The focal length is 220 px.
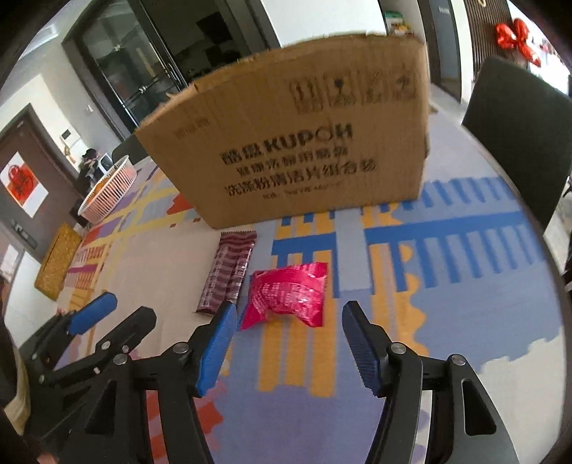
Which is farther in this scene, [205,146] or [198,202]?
[198,202]

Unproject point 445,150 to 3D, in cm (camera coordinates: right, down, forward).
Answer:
(20.6, -12.7, 21.7)

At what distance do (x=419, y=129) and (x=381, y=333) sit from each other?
140 mm

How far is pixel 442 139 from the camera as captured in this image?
0.230 meters

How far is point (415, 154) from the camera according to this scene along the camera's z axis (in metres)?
0.143

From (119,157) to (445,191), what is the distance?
1165 millimetres

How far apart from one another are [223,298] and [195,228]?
5.15 inches

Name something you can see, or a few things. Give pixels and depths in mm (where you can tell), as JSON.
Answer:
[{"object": "yellow box", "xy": [59, 260]}, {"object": "pink snack bag", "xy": [290, 293], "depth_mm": 148}, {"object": "dark red striped snack pack", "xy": [229, 273], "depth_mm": 202}]

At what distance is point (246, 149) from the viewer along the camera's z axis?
0.512 feet

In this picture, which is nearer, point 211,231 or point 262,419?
point 262,419

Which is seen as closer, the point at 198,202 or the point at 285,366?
the point at 285,366

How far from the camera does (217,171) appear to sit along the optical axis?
176mm

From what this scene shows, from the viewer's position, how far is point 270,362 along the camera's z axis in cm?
15.2

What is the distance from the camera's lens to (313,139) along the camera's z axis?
0.146 metres

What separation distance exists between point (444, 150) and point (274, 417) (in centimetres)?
34.3

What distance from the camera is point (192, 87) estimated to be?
0.214 metres

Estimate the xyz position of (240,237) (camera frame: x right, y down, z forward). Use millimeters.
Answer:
(-51, -9, 229)

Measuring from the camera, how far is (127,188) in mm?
517
